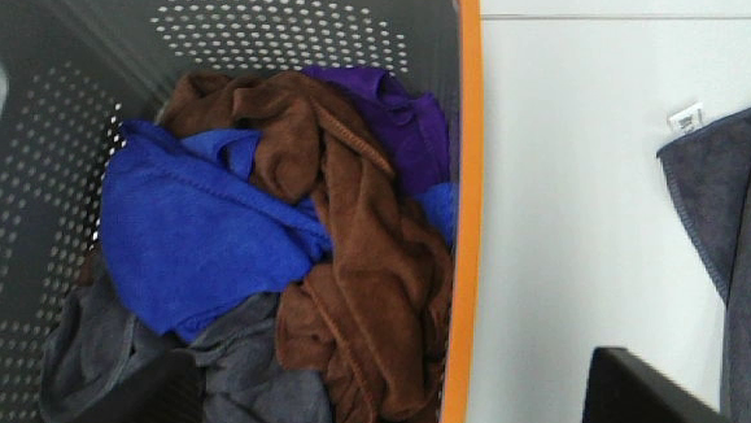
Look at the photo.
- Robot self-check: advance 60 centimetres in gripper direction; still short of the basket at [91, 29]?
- No
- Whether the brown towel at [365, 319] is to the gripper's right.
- No
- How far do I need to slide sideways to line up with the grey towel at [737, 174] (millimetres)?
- 254 millimetres to the right
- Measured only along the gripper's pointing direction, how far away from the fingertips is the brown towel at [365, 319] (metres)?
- 0.232 metres
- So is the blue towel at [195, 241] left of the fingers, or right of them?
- Left
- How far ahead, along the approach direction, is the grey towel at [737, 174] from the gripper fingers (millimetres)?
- 342 millimetres
